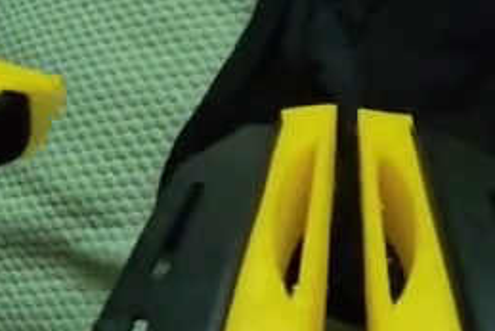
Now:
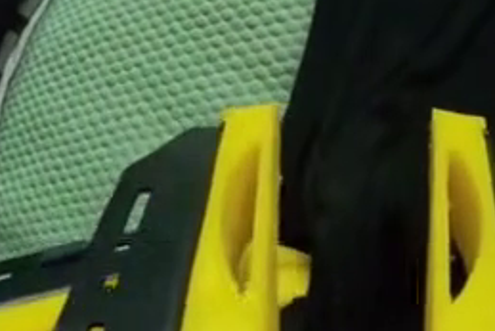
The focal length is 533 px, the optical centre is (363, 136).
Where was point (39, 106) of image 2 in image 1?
[13, 25]
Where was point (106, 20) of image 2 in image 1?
out of view
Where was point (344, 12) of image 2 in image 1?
out of view
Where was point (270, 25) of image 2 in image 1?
out of view
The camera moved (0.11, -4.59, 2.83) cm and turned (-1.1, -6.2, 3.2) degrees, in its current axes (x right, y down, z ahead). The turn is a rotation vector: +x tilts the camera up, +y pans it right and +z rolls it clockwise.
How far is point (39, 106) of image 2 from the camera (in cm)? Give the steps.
In image 1: (13, 25)
Lens distortion: too large to triangulate
Depth by eye: about 27.9 cm
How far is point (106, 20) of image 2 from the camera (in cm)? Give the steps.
In image 1: out of view, so can't triangulate
Depth by eye: about 28.5 cm
